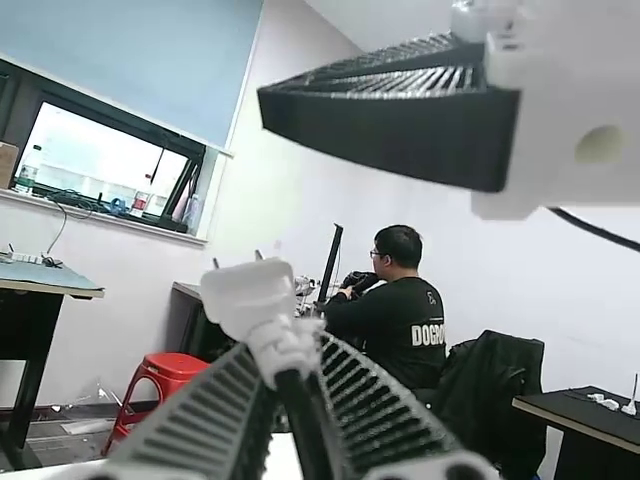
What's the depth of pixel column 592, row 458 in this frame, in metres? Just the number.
1.265

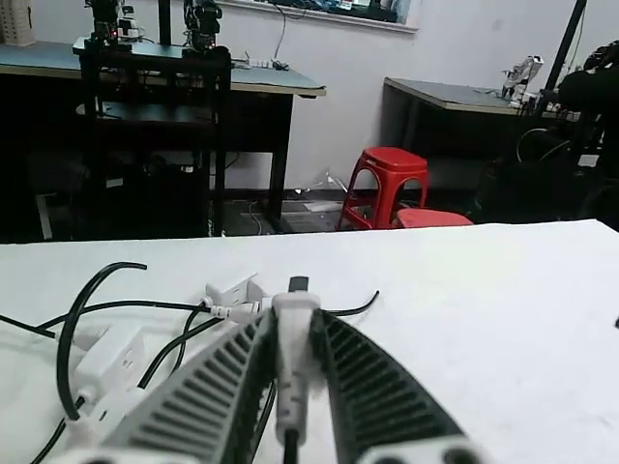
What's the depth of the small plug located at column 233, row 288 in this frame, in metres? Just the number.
0.368

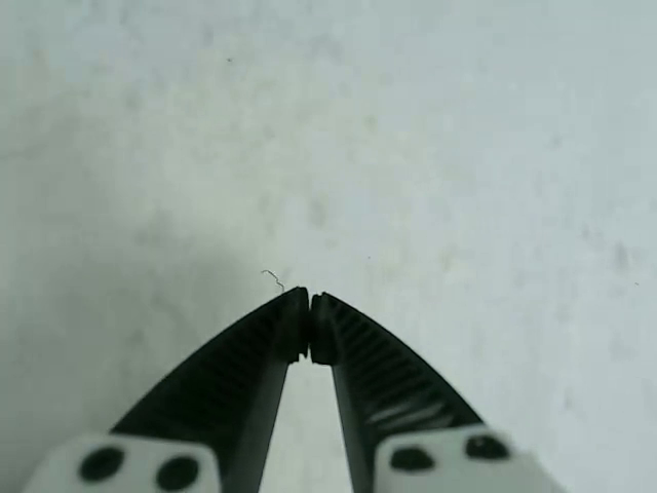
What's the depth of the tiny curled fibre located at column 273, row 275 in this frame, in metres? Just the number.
0.186

